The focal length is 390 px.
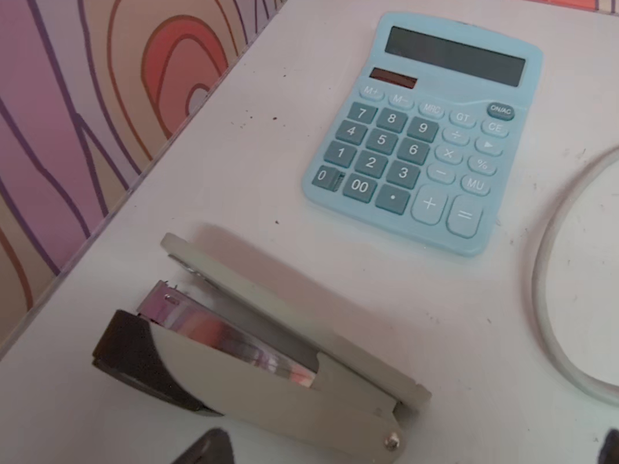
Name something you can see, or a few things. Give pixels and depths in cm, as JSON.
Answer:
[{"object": "stapler", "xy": [266, 348], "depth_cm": 18.3}]

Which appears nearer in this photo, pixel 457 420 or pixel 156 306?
pixel 457 420

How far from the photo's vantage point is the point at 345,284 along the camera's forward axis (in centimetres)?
21.7

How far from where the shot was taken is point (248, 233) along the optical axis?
0.818 feet

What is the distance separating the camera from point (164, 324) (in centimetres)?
20.2

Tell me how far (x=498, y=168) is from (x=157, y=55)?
27.6 cm

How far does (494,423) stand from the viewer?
6.45 inches

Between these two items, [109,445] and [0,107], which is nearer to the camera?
[109,445]

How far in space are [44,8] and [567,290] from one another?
0.334m

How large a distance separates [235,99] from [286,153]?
0.070 meters

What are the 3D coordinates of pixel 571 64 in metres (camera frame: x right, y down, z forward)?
(0.212, -0.129, 0.275)

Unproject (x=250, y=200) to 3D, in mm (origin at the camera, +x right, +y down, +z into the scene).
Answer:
(-34, -19, 263)

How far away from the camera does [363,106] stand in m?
0.256

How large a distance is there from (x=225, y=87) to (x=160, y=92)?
0.196ft

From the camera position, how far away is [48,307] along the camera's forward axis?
0.817ft

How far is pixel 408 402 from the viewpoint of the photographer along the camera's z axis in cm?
15.1

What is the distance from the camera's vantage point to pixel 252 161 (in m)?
0.279

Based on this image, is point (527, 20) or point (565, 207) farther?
point (527, 20)
